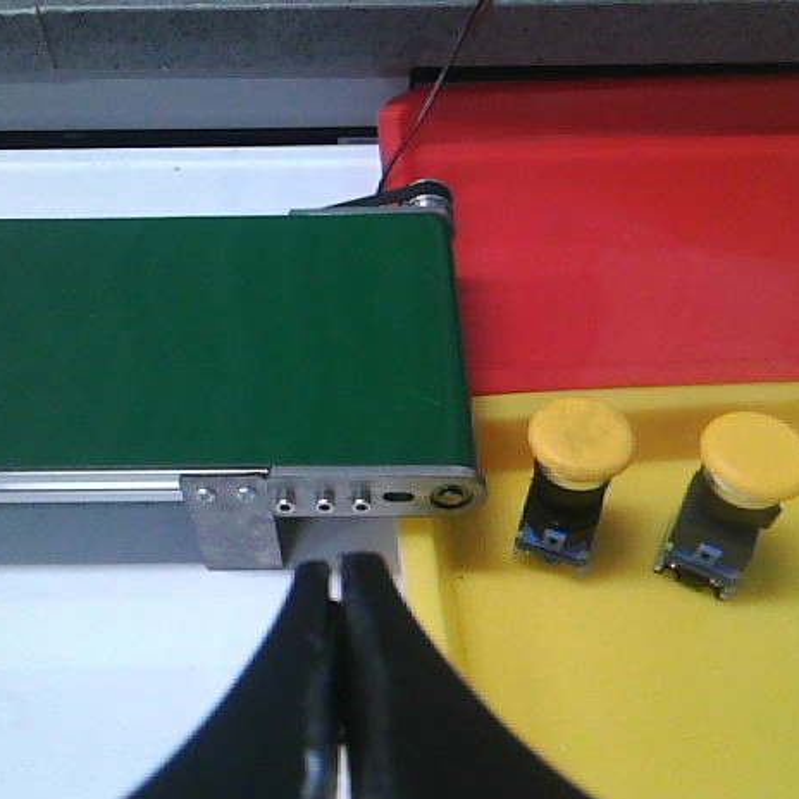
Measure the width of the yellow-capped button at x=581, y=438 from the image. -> 1.4 inches
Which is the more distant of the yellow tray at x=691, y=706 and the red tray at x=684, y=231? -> The red tray
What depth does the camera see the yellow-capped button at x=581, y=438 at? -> 12.2 inches
